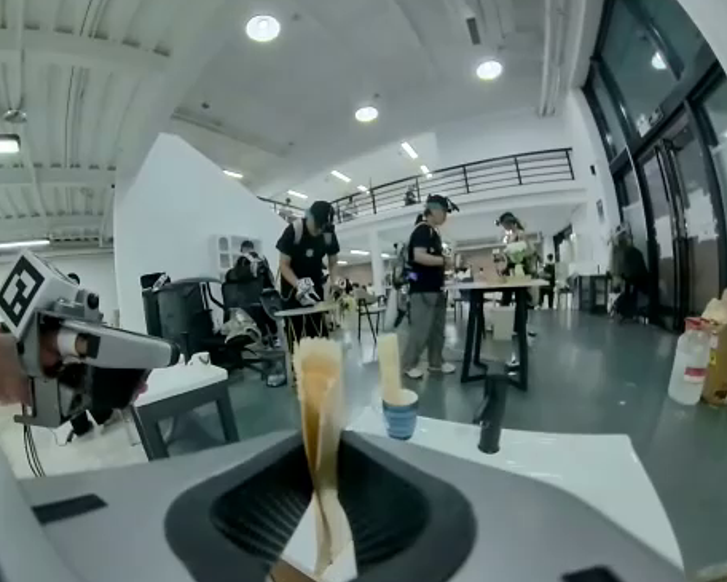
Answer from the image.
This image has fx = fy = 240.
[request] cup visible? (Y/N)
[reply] Y
